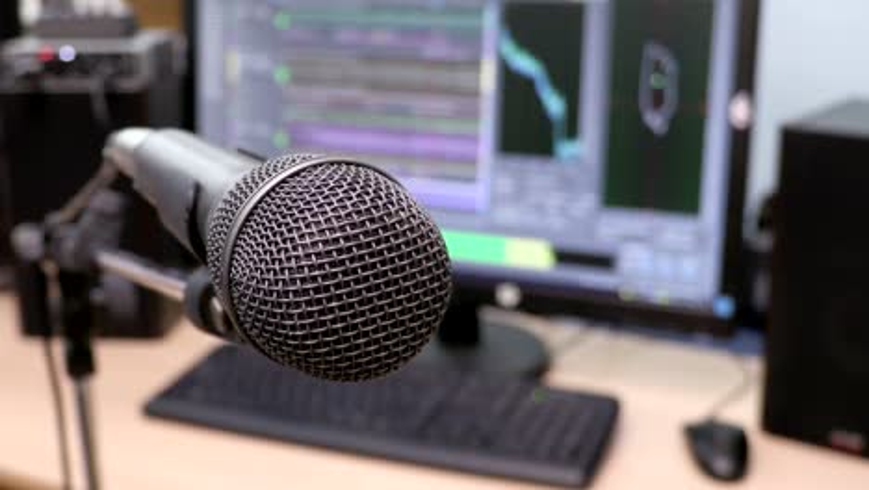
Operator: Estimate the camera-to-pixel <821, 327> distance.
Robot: about 1.40 m
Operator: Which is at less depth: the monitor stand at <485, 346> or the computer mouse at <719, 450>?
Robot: the computer mouse
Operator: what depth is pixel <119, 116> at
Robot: about 1.63 m
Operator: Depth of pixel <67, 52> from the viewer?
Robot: about 1.62 m
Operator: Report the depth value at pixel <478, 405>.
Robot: about 1.47 m
